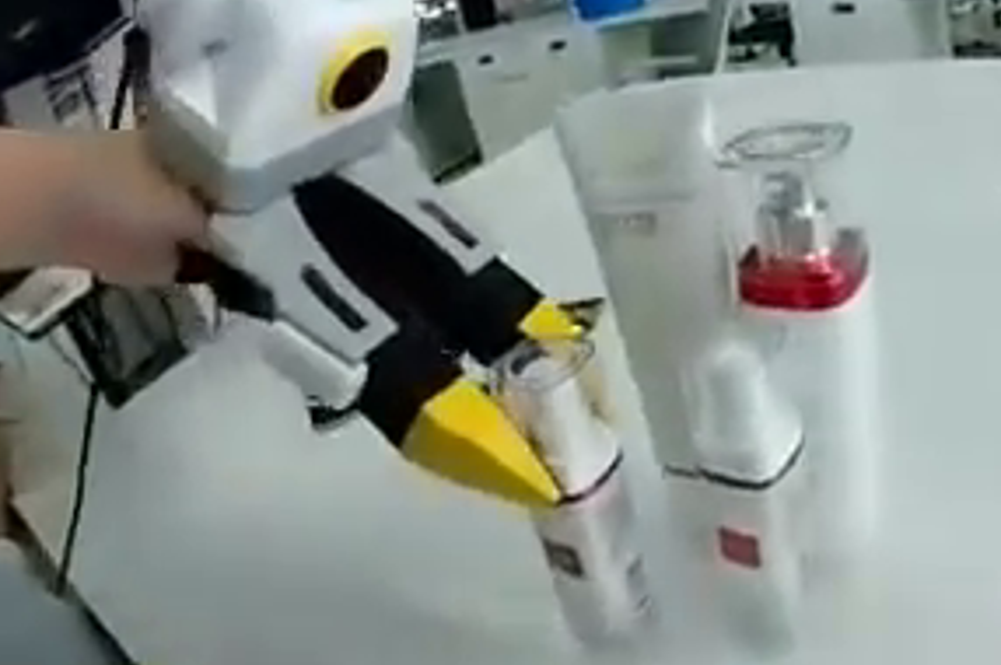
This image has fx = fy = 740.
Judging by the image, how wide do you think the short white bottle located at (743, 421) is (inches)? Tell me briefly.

The width of the short white bottle located at (743, 421) is 1.3 in.

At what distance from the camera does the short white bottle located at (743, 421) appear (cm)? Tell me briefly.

The short white bottle located at (743, 421) appears at a camera distance of 21.0 cm.

